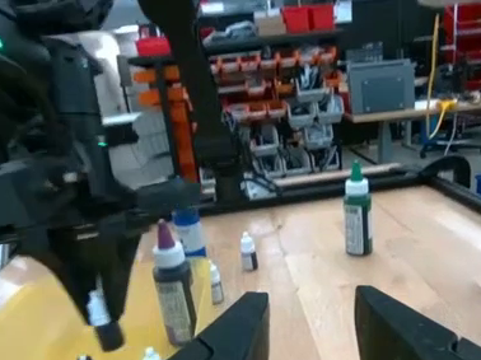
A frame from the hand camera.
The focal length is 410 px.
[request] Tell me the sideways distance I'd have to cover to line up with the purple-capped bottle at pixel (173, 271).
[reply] 0.097 m left
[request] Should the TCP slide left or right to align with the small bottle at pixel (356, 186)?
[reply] right
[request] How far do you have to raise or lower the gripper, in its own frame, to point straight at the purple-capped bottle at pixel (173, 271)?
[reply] 0.101 m down
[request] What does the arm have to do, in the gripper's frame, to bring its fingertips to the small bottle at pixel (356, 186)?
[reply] 0.091 m right / 0.070 m down / 0.396 m forward
